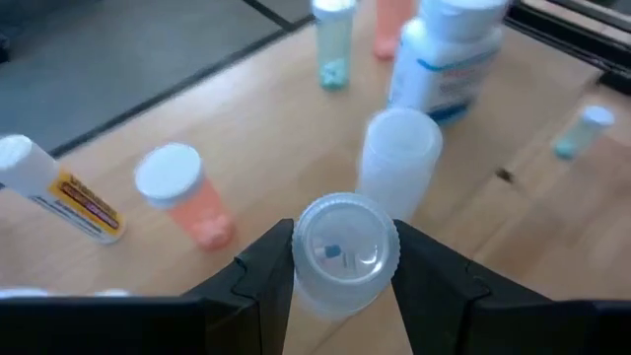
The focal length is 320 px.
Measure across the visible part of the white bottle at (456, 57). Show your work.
Actual size ≈ 5.0 cm
Edge pixels: (400, 46), (488, 64)
Apparent size = √((488 − 400)² + (64 − 46)²) = 90 px
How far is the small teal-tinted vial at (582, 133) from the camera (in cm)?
34.6
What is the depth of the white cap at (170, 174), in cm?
12.2
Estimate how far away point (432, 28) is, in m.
0.159
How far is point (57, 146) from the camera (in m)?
1.529
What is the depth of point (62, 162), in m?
0.211
